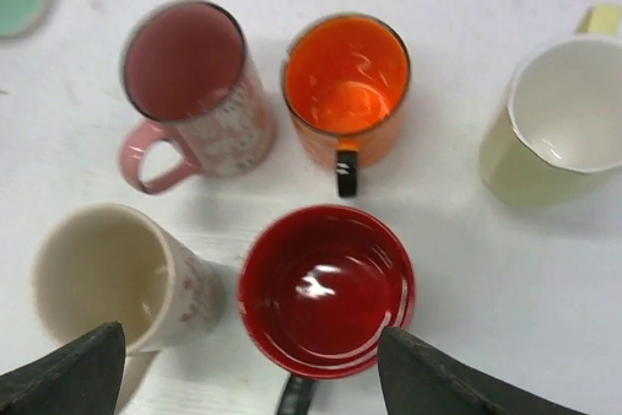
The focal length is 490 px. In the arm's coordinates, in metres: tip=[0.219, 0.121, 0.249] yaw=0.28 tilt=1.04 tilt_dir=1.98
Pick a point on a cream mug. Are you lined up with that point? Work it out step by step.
Cream mug: at (574, 122)
Spot straight below the gripper: (320, 343)
Gap right in the image ≈ 0.182 m
Gap up in the image ≈ 0.152 m
Image right, in the arm's axes = (cos(yaw), sin(yaw)) = (cos(0.28), sin(0.28)) = (0.961, 0.276)
Image up, in the arm's axes = (-sin(yaw), cos(yaw)) = (-0.276, 0.961)
Move = gap right × image right + gap up × image up = 0.182 × (0.961, 0.276) + 0.152 × (-0.276, 0.961) = (0.133, 0.196) m
Target = tip + move = (0.219, 0.121) + (0.133, 0.196) = (0.352, 0.317) m
Length of the move = √(0.133² + 0.196²) = 0.237 m
Lined up (within 0.02 m)? 0.237 ≥ 0.02, so no
